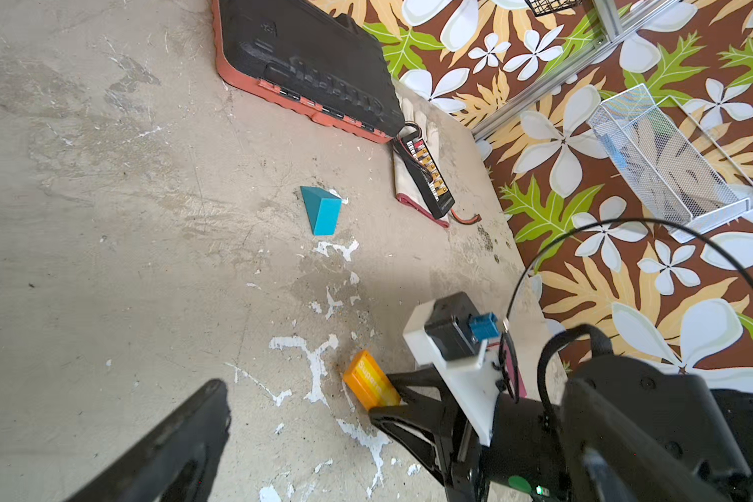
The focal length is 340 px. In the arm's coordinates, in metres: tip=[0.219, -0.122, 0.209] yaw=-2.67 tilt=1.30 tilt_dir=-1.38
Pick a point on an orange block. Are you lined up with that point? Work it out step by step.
Orange block: at (364, 377)
Going straight down, the gripper lands at: (156, 470)
Error right in the picture ≈ 0.130 m
Error up in the picture ≈ 0.067 m
Picture right, in the arm's axes = (cos(yaw), sin(yaw)) = (cos(-2.67), sin(-2.67)) = (-0.891, -0.454)
Picture up, in the arm's axes = (-sin(yaw), cos(yaw)) = (0.454, -0.891)
Move = error right * picture right + error up * picture up = 0.130 * (-0.891, -0.454) + 0.067 * (0.454, -0.891) = (-0.085, -0.119) m
Goal = tip + move = (0.219, -0.122) + (-0.085, -0.119) = (0.134, -0.241) m
Length of the move = sqrt((-0.085)^2 + (-0.119)^2) = 0.146 m
Lined up (within 0.02 m)? 0.146 >= 0.02, so no
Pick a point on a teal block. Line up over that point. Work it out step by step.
Teal block: at (321, 202)
Going straight down, the gripper lands at: (156, 470)
Error right in the picture ≈ 0.060 m
Error up in the picture ≈ 0.220 m
Picture right, in the arm's axes = (cos(yaw), sin(yaw)) = (cos(-2.67), sin(-2.67)) = (-0.891, -0.454)
Picture up, in the arm's axes = (-sin(yaw), cos(yaw)) = (0.454, -0.891)
Move = error right * picture right + error up * picture up = 0.060 * (-0.891, -0.454) + 0.220 * (0.454, -0.891) = (0.046, -0.223) m
Goal = tip + move = (0.219, -0.122) + (0.046, -0.223) = (0.265, -0.345) m
Length of the move = sqrt(0.046^2 + (-0.223)^2) = 0.228 m
Already lined up (within 0.02 m)? 0.228 >= 0.02, so no
